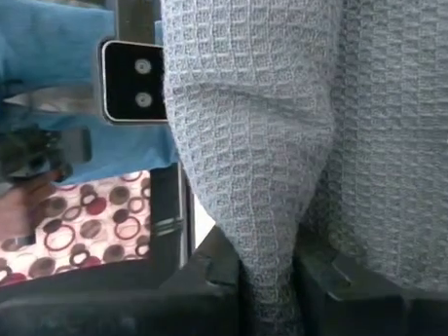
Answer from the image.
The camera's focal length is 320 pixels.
Q1. what depth is the spot at (257, 149) at
A1. About 8.0 centimetres

Q2. quick q: the spot at (212, 55) under 18 centimetres from the cam? Reply YES or NO.
A2. YES

Q3. Distance of the spot at (229, 278) from the lens?
A3. About 6.1 centimetres

Q4. From the camera, how far is the spot at (254, 196)?
A4. About 7.9 centimetres

Q5. How long would a straight line from the spot at (257, 149) to the spot at (443, 181) be?
A5. About 4.7 centimetres

Q6. Taking depth into account, what's the distance between the spot at (212, 55) and the spot at (368, 111)?
A6. About 4.9 centimetres

Q7. Has the spot at (368, 111) got more than 20 centimetres of space between it and the camera? Reply YES or NO.
A7. NO

Q8. So how far away from us is the spot at (443, 181) in this picture?
A8. About 7.7 centimetres

